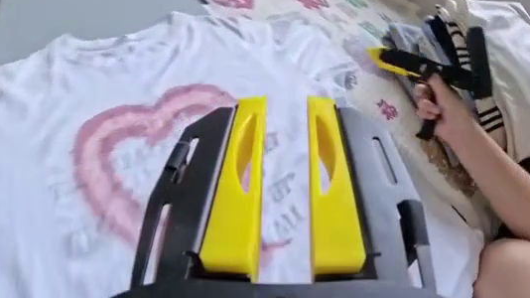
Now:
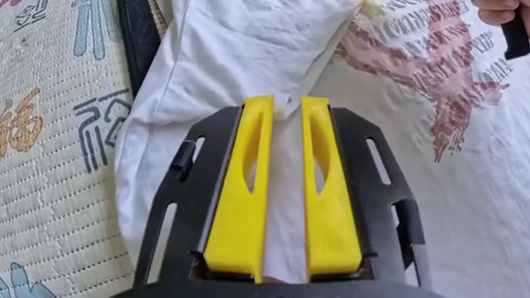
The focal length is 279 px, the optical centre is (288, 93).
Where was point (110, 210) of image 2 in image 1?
out of view
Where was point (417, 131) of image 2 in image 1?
out of view
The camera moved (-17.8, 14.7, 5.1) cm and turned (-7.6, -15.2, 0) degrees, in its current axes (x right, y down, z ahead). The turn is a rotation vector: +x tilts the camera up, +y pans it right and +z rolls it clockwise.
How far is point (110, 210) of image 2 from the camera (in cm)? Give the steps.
In image 1: out of view, so can't triangulate
Depth by eye ≈ 17.6 cm
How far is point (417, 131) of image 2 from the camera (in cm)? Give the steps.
In image 1: out of view, so can't triangulate
Depth by eye ≈ 22.5 cm
